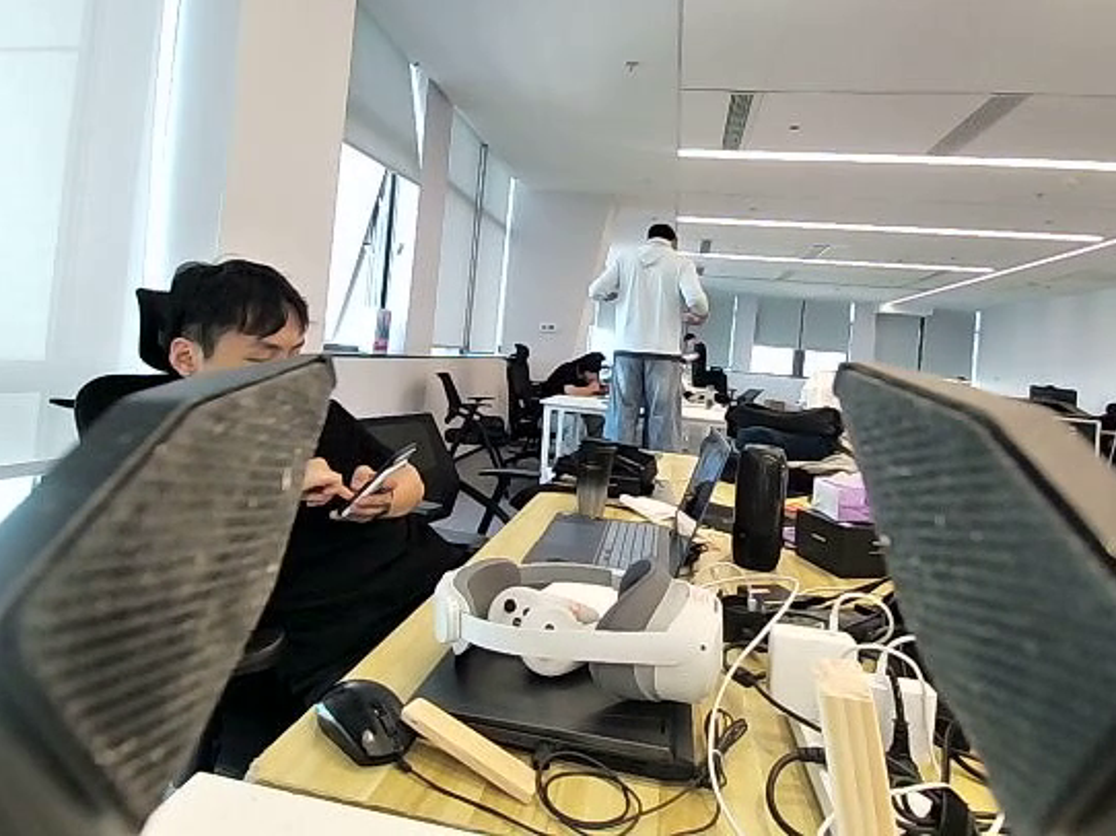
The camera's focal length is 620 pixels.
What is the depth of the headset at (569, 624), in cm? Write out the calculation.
Real span ≈ 28.3 cm
Opposite edges: (435, 616), (721, 635)
Span in the image = √((721 - 435)² + (635 - 616)²) = 287 px
Depth = focal length · real span / span in the image = 620 · 28.3 / 287 = 61.1 cm
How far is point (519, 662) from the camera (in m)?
0.66
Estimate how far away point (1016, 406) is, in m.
0.07
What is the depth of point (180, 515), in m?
0.06
